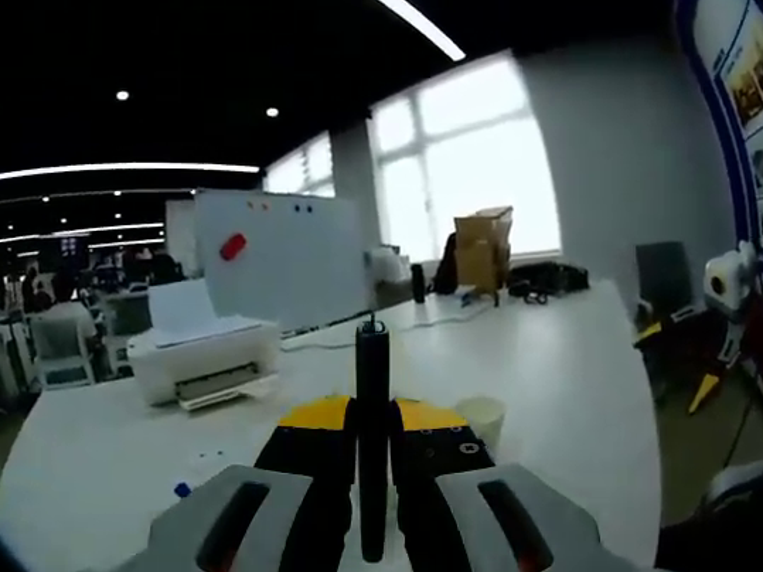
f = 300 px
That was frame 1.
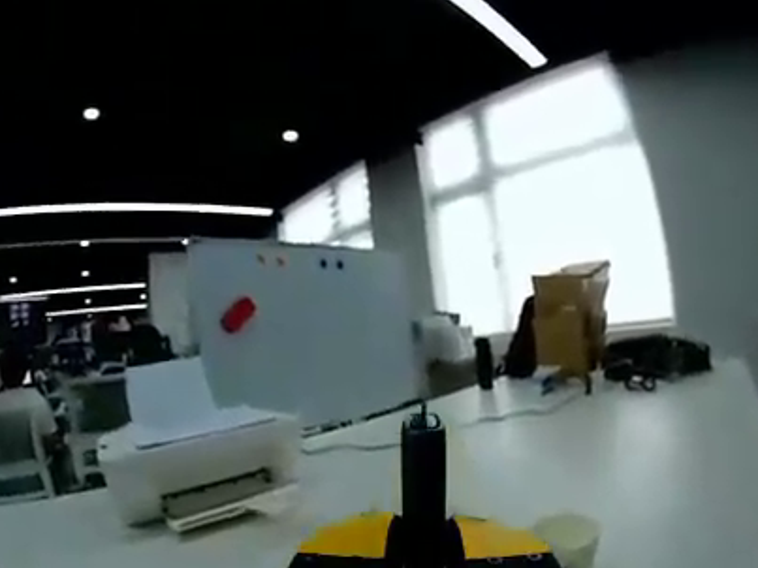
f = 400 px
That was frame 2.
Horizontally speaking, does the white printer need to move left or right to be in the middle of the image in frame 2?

right

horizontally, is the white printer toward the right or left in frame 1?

left

